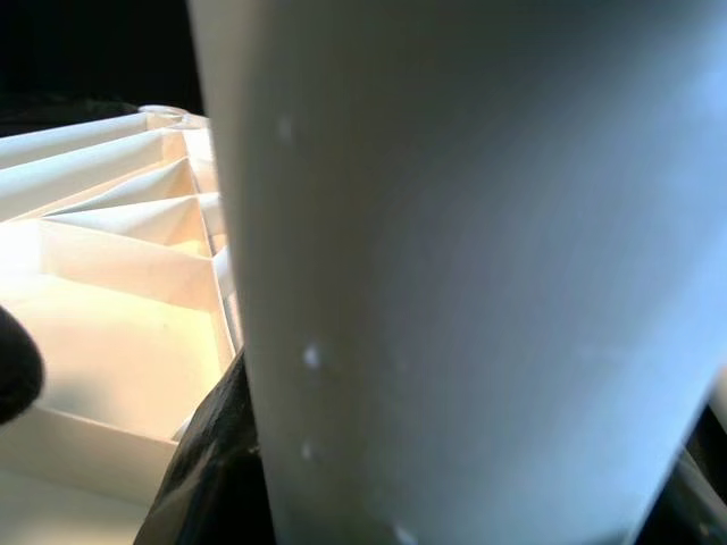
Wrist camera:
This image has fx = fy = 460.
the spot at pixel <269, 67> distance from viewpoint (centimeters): 4.4
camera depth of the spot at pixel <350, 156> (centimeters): 4.5
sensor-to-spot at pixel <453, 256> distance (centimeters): 4.7
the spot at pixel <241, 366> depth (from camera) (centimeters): 6.8
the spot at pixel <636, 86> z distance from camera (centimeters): 4.2
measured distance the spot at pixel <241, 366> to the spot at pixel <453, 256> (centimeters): 3.8
